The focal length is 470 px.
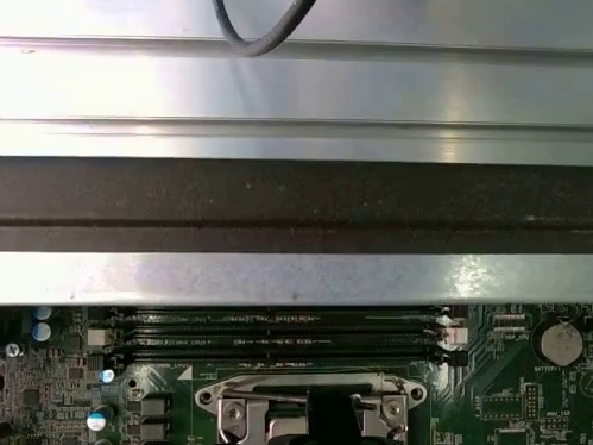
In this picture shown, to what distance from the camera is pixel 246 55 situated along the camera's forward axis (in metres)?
0.236

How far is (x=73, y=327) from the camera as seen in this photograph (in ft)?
0.674

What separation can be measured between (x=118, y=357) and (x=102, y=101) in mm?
130

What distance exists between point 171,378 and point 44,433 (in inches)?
2.36

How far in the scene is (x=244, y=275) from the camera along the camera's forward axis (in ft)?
0.201

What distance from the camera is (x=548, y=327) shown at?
0.211m

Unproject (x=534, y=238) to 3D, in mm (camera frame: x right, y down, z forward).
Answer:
(32, 2, 63)

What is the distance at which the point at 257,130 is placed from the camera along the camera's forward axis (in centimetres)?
25.2

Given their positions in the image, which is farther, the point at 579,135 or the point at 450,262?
the point at 579,135

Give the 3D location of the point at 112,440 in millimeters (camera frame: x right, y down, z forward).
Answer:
(-81, 96, 202)

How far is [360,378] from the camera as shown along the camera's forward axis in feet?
0.681

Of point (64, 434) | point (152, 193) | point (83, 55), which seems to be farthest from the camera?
point (83, 55)

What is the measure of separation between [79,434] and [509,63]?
0.282m

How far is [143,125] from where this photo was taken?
248mm

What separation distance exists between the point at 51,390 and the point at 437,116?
23.1 centimetres

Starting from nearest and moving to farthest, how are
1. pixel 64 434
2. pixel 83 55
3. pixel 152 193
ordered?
pixel 152 193 → pixel 64 434 → pixel 83 55

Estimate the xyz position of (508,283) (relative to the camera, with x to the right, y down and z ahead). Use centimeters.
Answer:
(2.9, 0.8, 6.3)

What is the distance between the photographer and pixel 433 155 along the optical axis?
253 millimetres

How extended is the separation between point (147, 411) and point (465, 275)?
176 mm

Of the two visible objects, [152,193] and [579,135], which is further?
[579,135]

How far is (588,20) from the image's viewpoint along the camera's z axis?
0.258 meters

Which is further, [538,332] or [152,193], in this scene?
[538,332]

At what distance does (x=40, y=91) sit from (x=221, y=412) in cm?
18.3
